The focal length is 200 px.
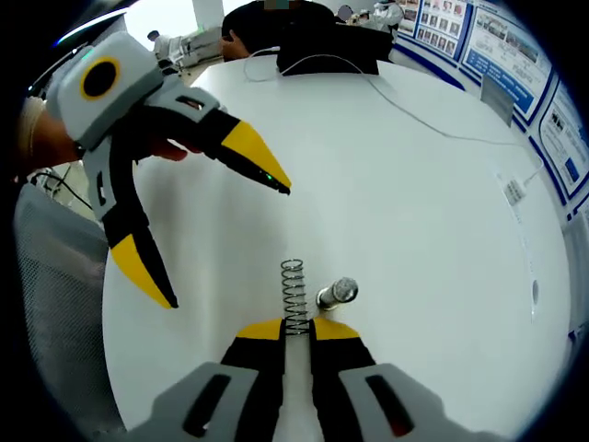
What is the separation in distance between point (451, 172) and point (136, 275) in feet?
1.056

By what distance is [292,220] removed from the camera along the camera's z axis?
0.158 meters

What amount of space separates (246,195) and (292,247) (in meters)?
0.064

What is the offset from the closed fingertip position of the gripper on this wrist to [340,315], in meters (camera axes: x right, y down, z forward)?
(0.026, 0.001, 0.001)

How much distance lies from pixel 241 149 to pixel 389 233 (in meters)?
0.131

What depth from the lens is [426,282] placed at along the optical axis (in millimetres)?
133

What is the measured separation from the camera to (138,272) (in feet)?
0.249

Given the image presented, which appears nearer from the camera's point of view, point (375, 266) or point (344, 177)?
point (375, 266)

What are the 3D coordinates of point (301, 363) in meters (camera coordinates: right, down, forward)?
(0.002, 0.094, 0.112)

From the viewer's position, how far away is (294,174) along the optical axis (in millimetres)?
179

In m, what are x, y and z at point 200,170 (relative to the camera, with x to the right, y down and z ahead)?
(-0.106, -0.061, 0.185)

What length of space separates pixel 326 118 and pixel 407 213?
0.156m

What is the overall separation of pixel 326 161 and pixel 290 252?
10.0 centimetres

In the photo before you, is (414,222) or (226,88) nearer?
(414,222)

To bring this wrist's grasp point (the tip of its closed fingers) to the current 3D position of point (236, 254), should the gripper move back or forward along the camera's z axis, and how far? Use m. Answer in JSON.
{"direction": "forward", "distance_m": 0.021}

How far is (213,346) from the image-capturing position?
115 millimetres

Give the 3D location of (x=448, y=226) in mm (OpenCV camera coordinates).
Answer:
(153, -1, 155)

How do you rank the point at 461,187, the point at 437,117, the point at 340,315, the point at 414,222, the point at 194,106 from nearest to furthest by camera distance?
the point at 194,106 → the point at 340,315 → the point at 414,222 → the point at 461,187 → the point at 437,117

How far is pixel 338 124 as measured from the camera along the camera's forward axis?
21.5 cm

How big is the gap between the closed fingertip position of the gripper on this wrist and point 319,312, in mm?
11

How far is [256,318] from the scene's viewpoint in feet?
0.412

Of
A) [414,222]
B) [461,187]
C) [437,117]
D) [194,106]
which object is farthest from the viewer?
[437,117]

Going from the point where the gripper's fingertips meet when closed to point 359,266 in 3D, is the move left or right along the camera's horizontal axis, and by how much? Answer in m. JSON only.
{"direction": "right", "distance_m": 0.043}

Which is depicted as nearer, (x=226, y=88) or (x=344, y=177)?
(x=344, y=177)

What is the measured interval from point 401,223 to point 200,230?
0.178 m

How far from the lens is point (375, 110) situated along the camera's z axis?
236mm

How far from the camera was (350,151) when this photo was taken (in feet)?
0.636
